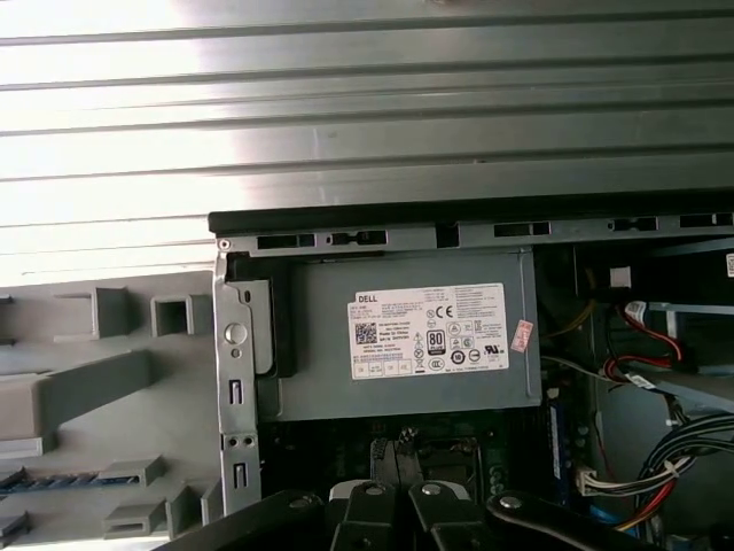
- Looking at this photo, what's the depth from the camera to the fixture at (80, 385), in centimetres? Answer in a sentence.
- The distance from the camera to the fixture at (80, 385) is 27.3 centimetres.
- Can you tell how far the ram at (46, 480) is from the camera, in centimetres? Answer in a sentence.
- From the viewpoint of this photo, the ram at (46, 480) is 35.9 centimetres away.
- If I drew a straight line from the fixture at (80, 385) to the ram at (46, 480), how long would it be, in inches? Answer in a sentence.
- The 3D distance between the fixture at (80, 385) and the ram at (46, 480) comes to 6.0 inches.
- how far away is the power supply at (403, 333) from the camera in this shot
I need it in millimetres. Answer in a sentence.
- The camera is separated from the power supply at (403, 333) by 223 millimetres.
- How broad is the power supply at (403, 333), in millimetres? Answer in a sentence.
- To fit around the power supply at (403, 333), the fingers should spread 79 millimetres.
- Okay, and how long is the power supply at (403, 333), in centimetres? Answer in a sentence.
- Lengthwise, the power supply at (403, 333) comes in at around 13.7 centimetres.
